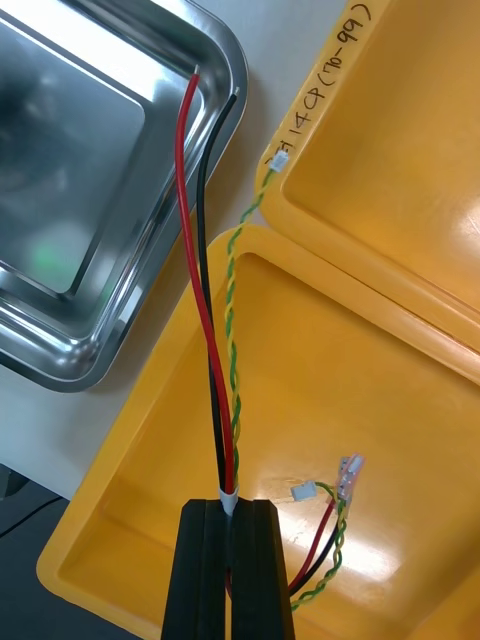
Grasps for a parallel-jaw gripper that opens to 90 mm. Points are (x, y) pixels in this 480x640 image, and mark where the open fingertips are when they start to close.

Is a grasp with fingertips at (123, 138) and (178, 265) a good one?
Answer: No

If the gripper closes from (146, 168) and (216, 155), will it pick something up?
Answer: No

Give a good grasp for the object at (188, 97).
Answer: [[158, 122], [209, 254]]

